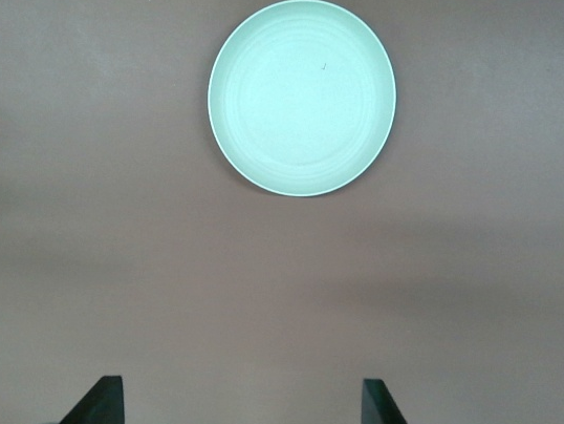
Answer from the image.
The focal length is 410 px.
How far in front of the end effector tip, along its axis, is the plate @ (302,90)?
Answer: 36.1 centimetres
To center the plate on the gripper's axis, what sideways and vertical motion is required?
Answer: Right: 5.0 centimetres / up: 20.3 centimetres
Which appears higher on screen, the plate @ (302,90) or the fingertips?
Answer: The plate @ (302,90)
